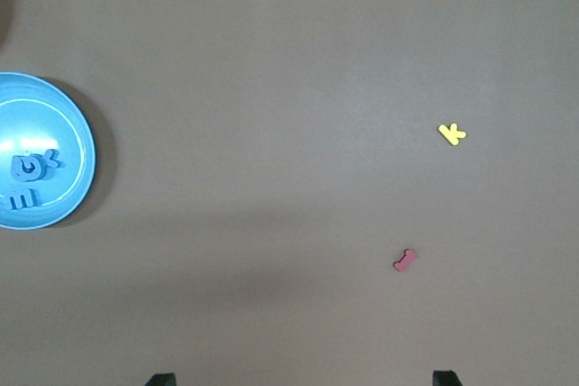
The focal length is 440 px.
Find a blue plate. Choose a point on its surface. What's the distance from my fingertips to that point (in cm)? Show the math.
Where the fingertips would meet: at (305, 378), depth ~ 16.4 cm
Blue plate: at (34, 146), depth ~ 56.3 cm
Ahead = object depth - fingertip depth = 56.3 - 16.4 = 39.9 cm
Right of the fingertips ~ -38.2 cm
Down from the fingertips ~ -15.7 cm
Distance = sqrt(ahead**2 + right**2 + down**2) = sqrt(39.9**2 + (-38.2)**2 + (-15.7)**2) = 57.4 cm
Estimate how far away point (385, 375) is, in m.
0.627
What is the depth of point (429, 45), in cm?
56.4
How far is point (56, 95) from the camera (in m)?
0.545
